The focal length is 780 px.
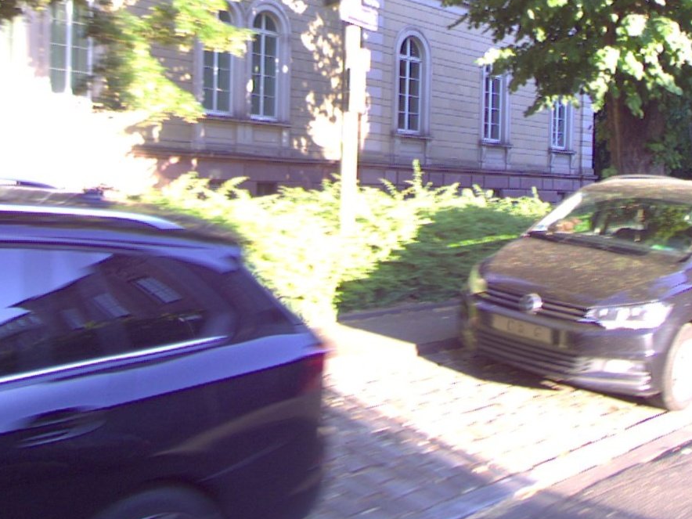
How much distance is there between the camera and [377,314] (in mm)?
7792

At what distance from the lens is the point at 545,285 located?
19.3 ft

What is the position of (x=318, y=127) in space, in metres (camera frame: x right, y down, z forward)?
(-0.86, -4.11, 24.85)

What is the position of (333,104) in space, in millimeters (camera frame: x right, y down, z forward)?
(-409, -4909, 25191)

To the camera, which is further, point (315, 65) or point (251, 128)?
point (315, 65)

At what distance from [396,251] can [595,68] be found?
20.1 feet

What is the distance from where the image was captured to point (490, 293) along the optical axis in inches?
248

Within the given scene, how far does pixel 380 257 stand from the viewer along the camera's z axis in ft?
25.8

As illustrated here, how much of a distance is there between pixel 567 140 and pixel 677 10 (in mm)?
22839

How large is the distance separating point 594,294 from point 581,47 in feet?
26.1

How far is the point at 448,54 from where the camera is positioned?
93.2ft

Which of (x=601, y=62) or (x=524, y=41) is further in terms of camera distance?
(x=524, y=41)

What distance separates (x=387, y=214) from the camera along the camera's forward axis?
820 cm

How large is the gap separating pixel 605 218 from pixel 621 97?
6.85 meters

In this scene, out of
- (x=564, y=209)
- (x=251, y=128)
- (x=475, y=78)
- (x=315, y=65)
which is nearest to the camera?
(x=564, y=209)

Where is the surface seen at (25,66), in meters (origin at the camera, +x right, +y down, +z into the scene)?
(-7.68, -4.45, 18.02)

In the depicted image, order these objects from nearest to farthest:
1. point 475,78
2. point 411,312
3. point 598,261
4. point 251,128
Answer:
point 598,261
point 411,312
point 251,128
point 475,78

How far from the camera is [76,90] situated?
23.3ft

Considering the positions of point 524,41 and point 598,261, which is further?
point 524,41

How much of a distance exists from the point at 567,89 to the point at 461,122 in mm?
16198

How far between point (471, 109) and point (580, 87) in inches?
679

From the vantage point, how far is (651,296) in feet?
18.6

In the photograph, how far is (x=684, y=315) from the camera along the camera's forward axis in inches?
225
